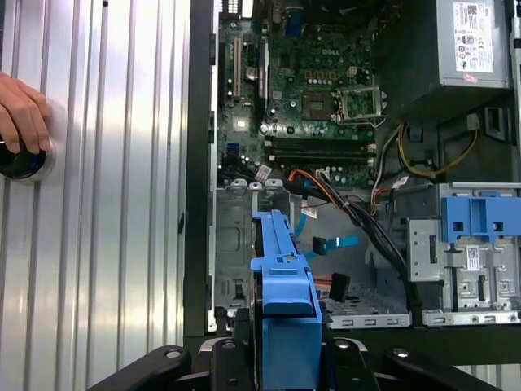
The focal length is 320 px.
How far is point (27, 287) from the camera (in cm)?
43.5
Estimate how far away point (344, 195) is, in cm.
47.3
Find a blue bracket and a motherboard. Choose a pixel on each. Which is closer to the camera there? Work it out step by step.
Blue bracket: pixel (291, 317), depth ~ 11.5 cm
Motherboard: pixel (301, 106), depth ~ 46.8 cm
Comparison: 11.5 < 46.8
Answer: blue bracket
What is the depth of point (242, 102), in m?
0.460
